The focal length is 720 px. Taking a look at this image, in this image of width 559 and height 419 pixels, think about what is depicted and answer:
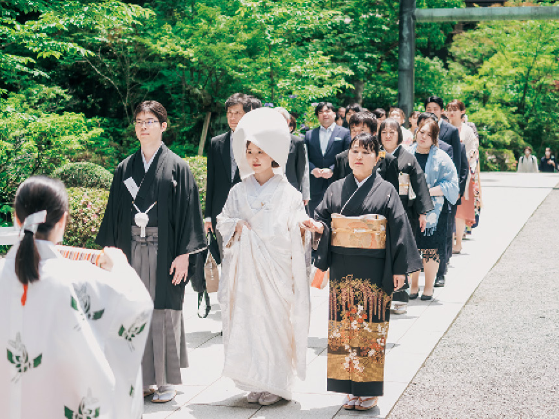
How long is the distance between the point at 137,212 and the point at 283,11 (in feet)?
35.4

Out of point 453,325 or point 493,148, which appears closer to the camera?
point 453,325

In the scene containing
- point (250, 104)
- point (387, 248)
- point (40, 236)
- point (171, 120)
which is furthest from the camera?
point (171, 120)

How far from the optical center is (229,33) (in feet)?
48.6

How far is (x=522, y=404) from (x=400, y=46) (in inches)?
547

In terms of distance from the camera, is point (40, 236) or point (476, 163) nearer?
point (40, 236)

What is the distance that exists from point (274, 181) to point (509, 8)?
45.6 ft

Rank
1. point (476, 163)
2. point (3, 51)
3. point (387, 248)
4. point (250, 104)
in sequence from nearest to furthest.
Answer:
point (387, 248), point (250, 104), point (476, 163), point (3, 51)

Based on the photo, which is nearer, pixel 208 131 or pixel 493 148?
pixel 208 131

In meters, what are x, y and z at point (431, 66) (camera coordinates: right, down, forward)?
(5.06, -4.80, 24.00)

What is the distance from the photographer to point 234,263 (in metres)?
4.92

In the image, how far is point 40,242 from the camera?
9.09 ft

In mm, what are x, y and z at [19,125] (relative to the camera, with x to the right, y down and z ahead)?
(-3698, -1198, 10242)

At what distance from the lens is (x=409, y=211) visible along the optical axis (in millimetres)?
7342

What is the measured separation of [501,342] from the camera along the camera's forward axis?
623 cm

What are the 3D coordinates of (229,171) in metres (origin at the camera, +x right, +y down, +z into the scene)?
(-0.45, -0.35, 6.55)

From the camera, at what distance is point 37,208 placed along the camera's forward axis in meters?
2.77

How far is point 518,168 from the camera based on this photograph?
2519cm

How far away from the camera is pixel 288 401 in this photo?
4.93m

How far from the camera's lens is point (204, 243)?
503 cm

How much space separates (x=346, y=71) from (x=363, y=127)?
38.7 feet

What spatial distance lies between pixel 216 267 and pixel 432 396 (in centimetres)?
202

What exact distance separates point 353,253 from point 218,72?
11498mm
